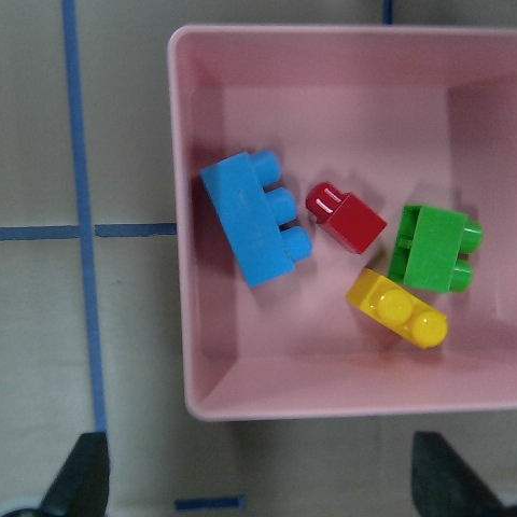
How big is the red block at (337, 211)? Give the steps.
Real size: about 5.8 cm
Edge pixels: (312, 189), (373, 241)
Size in pixels = sqrt((373 - 312)^2 + (241 - 189)^2) = 80 px
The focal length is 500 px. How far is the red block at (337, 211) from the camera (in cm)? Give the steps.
Distance from the camera = focal length * real size / size in pixels = 500 * 5.8 / 80 = 36.2 cm
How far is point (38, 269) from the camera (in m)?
0.40
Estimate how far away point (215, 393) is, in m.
0.34
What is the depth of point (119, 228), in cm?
39.2
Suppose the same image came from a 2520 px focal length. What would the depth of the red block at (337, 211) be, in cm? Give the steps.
Distance from the camera = focal length * real size / size in pixels = 2520 * 5.8 / 80 = 182.7 cm
